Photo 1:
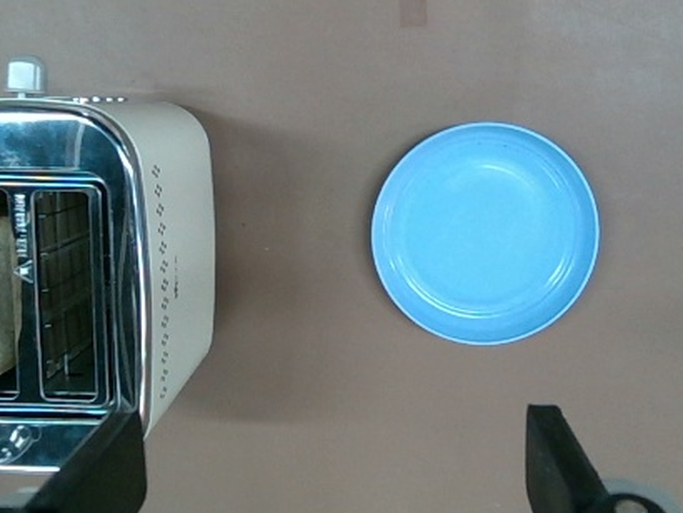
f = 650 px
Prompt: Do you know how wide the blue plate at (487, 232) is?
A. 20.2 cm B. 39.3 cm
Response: A.

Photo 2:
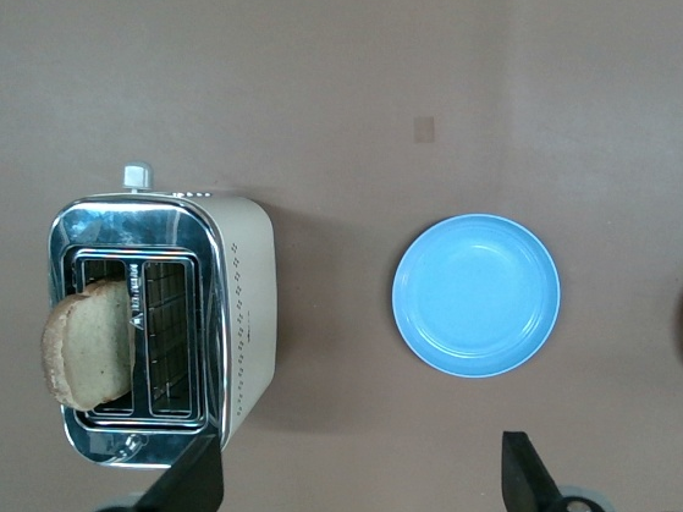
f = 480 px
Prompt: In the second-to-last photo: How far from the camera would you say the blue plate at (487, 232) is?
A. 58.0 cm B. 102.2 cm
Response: A.

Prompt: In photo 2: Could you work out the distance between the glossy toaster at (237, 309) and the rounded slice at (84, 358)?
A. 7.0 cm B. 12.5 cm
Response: B.

